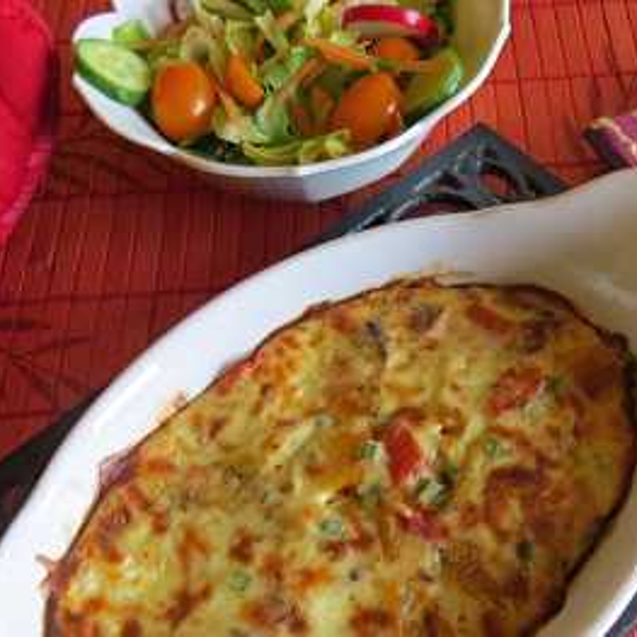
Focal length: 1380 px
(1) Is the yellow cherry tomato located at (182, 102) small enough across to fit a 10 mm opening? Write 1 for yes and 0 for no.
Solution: 0
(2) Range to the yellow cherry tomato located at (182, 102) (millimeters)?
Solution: 485 mm.
